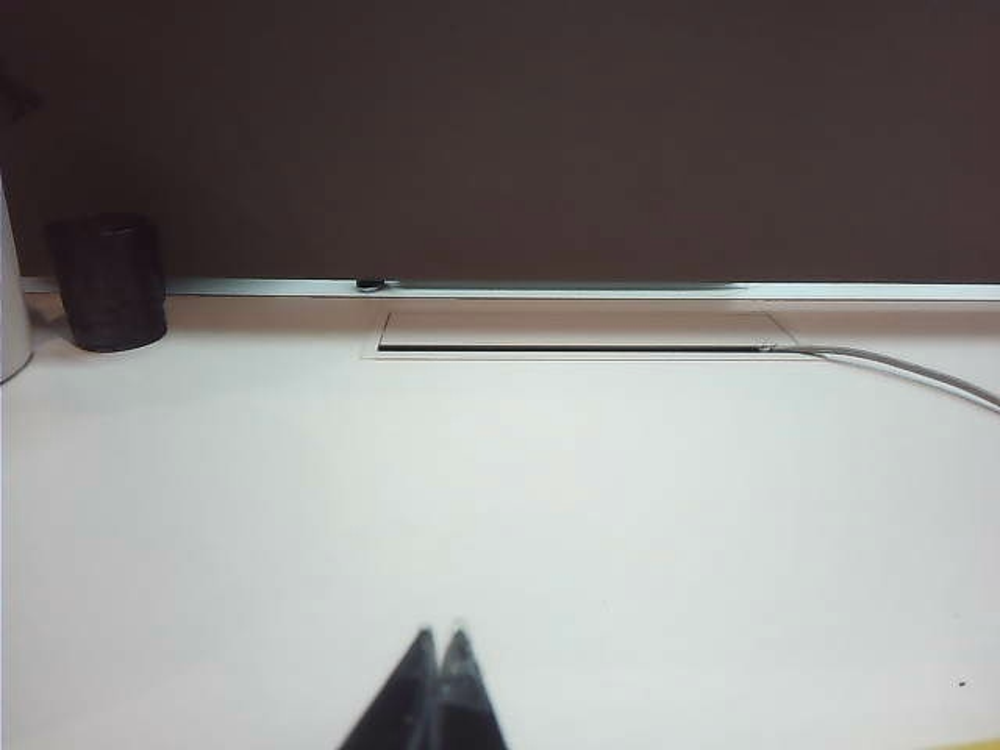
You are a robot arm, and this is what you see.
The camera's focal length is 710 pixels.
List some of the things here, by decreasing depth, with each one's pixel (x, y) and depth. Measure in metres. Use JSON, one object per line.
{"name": "black cup", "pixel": [110, 274], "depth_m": 0.580}
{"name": "gray cable", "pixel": [978, 394], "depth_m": 0.557}
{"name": "white cylindrical container", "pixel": [14, 332], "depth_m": 0.547}

